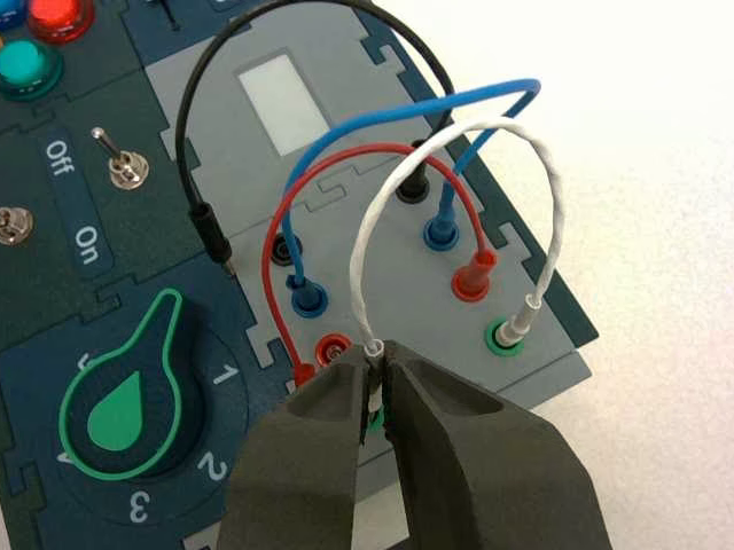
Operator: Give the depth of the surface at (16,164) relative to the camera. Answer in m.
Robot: ~0.208 m
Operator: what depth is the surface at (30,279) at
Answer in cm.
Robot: ~19.1 cm
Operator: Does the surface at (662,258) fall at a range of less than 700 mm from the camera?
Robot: yes
